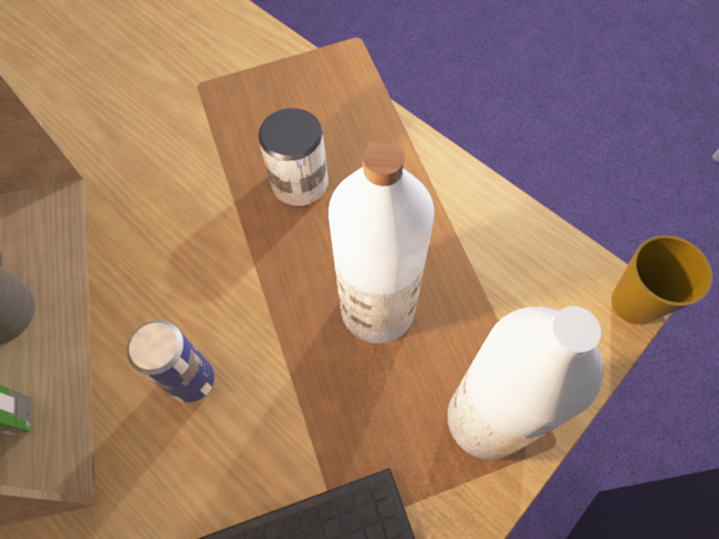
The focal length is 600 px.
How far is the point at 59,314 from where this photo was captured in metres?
0.711

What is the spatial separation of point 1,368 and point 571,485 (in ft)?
4.217

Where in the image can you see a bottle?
(527, 380)

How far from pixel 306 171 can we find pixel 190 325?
0.749 feet

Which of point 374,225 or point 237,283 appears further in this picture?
point 237,283

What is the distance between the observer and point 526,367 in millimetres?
412

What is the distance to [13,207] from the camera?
30.38 inches

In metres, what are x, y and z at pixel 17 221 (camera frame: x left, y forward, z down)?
(0.435, 0.764, -0.061)

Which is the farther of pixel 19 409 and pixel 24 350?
pixel 24 350

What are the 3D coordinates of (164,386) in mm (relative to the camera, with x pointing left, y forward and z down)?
(194, 599, 117)

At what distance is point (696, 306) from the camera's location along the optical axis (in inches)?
65.13

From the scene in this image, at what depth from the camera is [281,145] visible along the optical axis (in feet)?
2.229

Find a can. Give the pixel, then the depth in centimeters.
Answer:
[170, 361], 55.5 centimeters

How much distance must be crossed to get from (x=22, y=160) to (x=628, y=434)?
1.454 meters

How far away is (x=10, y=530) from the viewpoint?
62.2 centimetres

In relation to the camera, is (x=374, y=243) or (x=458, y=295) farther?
(x=458, y=295)

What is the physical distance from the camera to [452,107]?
194.5 centimetres

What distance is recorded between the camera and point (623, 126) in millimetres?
1904

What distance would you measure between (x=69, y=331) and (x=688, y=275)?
703 millimetres
